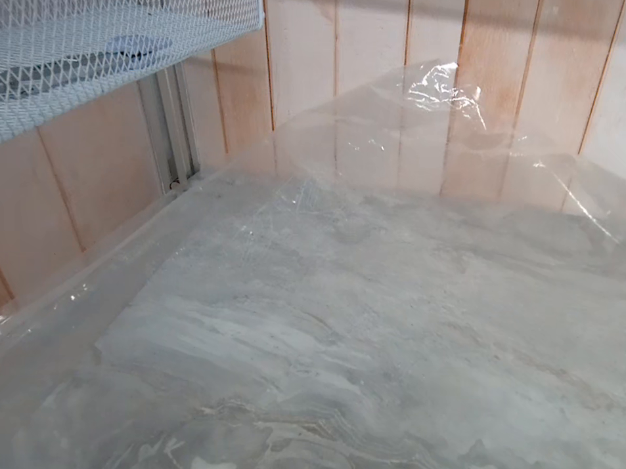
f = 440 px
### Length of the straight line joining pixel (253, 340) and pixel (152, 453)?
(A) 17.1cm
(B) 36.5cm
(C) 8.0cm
C

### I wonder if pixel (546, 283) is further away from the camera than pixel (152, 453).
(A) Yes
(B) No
A

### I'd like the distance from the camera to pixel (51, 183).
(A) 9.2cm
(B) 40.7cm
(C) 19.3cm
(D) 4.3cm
B

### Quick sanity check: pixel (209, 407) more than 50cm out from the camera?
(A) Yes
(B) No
B

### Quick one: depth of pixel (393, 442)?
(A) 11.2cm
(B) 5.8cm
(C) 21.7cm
C

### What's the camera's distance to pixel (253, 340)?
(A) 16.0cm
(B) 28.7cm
B

